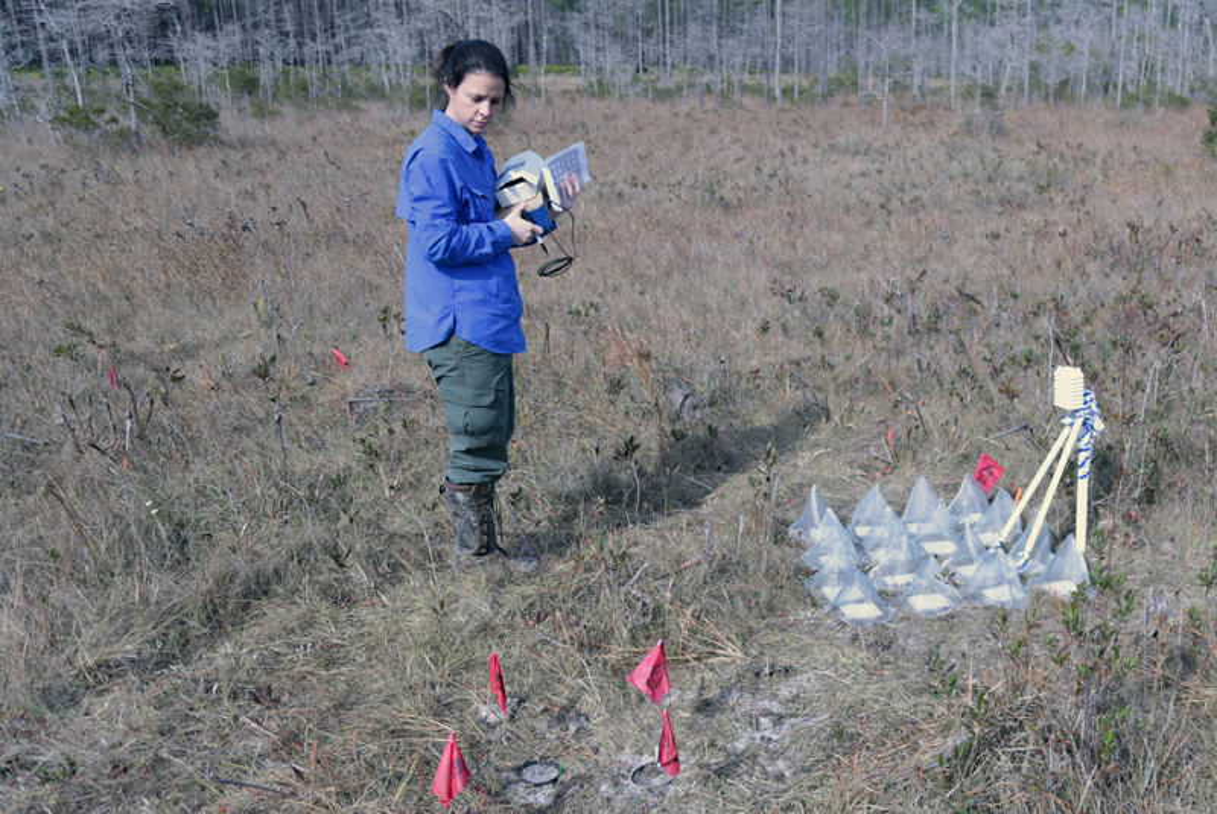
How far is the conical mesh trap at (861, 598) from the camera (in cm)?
244.9
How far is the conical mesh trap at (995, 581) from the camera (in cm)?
244.3
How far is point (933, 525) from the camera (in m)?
2.76
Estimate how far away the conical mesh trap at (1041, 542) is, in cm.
255.3
